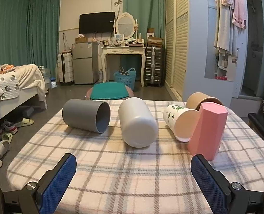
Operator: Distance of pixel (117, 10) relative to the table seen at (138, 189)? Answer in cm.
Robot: 304.8 cm
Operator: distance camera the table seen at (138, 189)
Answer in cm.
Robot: 18.6 cm
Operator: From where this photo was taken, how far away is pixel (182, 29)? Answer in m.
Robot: 1.543 m
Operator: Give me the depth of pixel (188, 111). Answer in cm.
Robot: 27.0 cm
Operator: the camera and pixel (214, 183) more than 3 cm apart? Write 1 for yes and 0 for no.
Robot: 1
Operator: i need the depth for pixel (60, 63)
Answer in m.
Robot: 2.583 m
